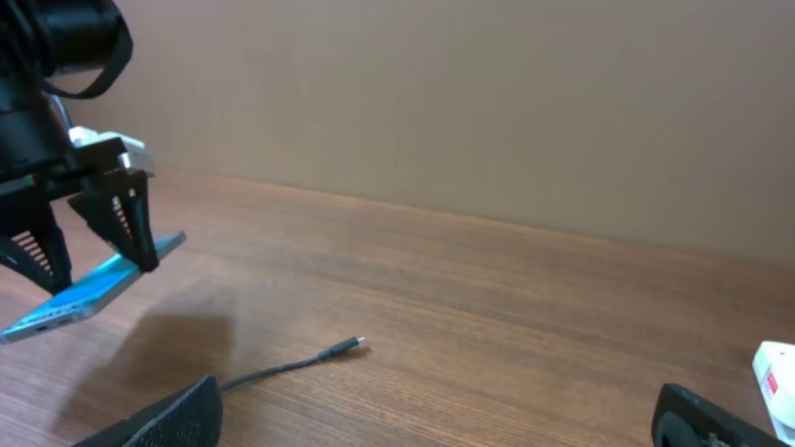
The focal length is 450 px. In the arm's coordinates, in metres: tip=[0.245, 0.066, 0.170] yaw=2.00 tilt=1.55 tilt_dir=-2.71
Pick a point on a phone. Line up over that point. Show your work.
Phone: pixel (103, 284)
Spot straight below the gripper: below the picture
Error right in the picture ≈ -0.243 m
Error up in the picture ≈ 0.205 m
Picture right, in the arm's axes = (cos(yaw), sin(yaw)) = (cos(2.00), sin(2.00)) = (-0.416, 0.909)
Picture up, in the arm's axes = (-sin(yaw), cos(yaw)) = (-0.909, -0.416)
Move = error right · picture right + error up · picture up = -0.243 · (-0.416, 0.909) + 0.205 · (-0.909, -0.416) = (-0.085, -0.306) m
Target = tip + move = (0.245, 0.066) + (-0.085, -0.306) = (0.160, -0.240) m
Length of the move = √((-0.085)² + (-0.306)²) = 0.318 m
Lined up before moving (within 0.02 m)? 0.318 ≥ 0.02, so no
